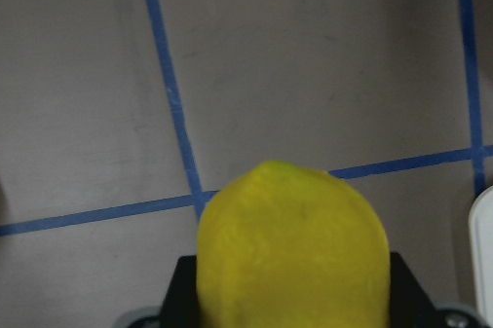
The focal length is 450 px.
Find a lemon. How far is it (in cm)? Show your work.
Location: (294, 272)
Edges: (197, 254), (389, 254)
Span in the image = 389 - 197 = 192 px
Actual span ≈ 5.6 cm
Depth = focal length × actual span / span in the image = 450 × 5.6 / 192 = 13.1 cm
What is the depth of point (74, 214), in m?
0.387
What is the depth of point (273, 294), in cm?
11.8
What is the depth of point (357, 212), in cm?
13.1
